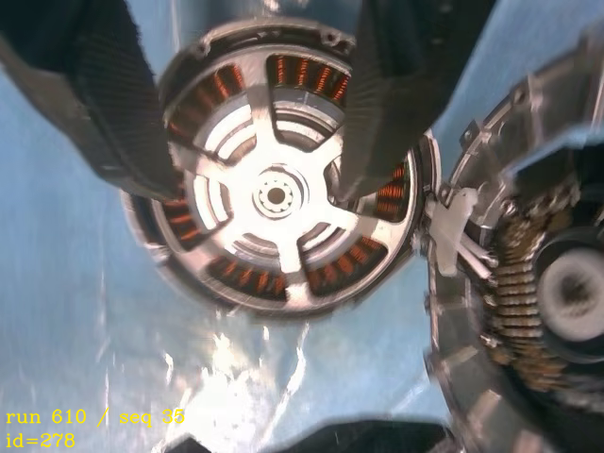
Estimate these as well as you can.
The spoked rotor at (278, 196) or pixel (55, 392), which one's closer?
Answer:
The spoked rotor at (278, 196)
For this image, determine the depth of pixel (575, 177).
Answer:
Around 0.077m
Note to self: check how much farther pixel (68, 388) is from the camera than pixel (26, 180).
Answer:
Around 0.073m
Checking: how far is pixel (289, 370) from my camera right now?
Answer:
Around 0.211m
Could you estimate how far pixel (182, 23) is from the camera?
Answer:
Around 0.128m
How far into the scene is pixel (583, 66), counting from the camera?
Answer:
Around 0.072m
